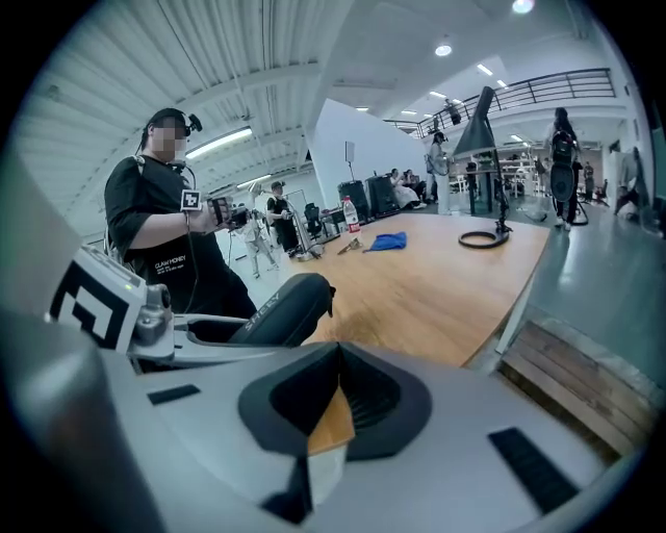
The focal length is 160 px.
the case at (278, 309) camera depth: 14 centimetres
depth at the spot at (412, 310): 27 centimetres
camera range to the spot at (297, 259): 79 centimetres
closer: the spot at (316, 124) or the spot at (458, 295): the spot at (458, 295)
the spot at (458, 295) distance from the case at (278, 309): 32 centimetres
